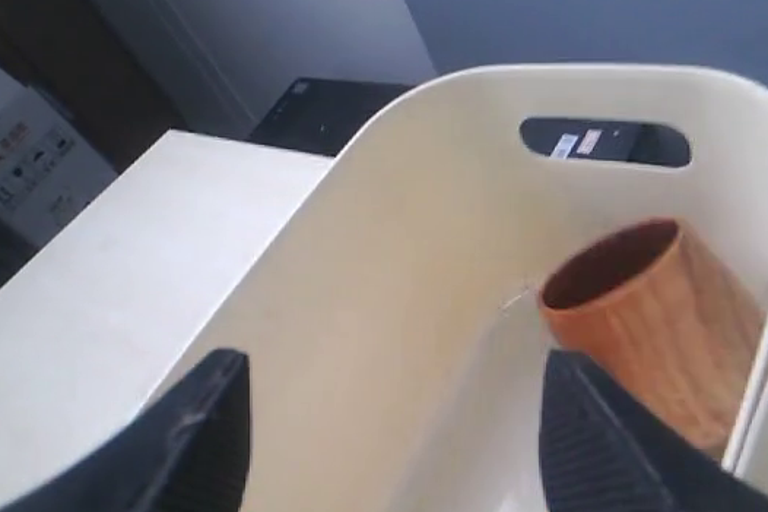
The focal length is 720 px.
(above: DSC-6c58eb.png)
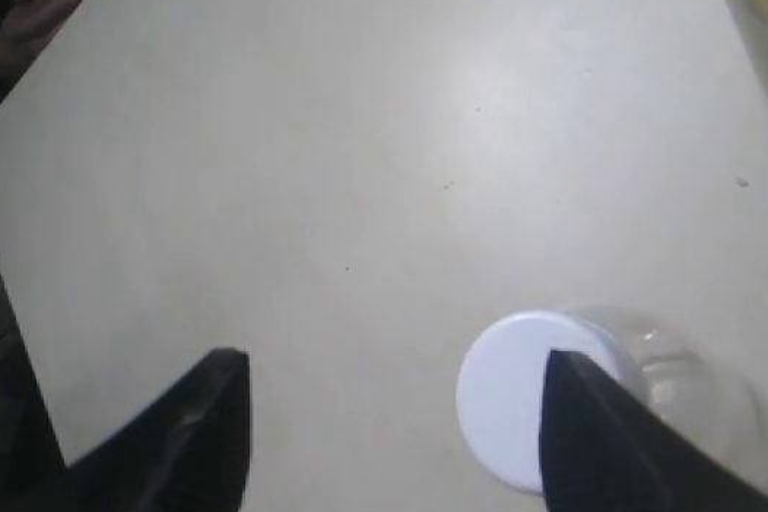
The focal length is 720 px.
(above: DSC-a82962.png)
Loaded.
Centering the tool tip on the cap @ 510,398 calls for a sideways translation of 1.0 inches right.
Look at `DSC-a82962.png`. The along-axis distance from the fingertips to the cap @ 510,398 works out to 1.2 inches.
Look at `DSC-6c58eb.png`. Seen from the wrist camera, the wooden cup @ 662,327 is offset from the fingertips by 3.8 inches right.
